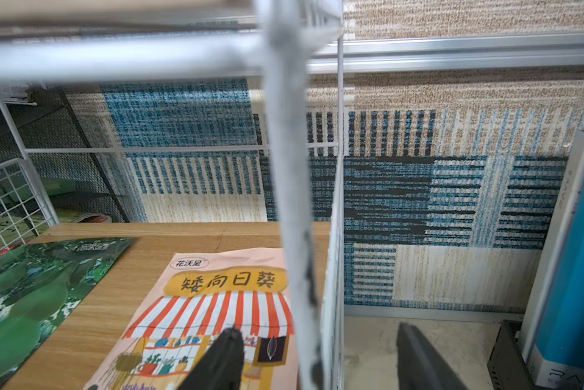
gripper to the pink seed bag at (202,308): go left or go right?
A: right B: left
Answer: B
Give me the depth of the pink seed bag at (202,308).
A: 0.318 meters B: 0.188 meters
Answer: B
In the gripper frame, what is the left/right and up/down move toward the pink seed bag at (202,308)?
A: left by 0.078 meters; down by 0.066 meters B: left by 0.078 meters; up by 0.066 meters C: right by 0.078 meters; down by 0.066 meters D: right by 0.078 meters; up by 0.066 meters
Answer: A
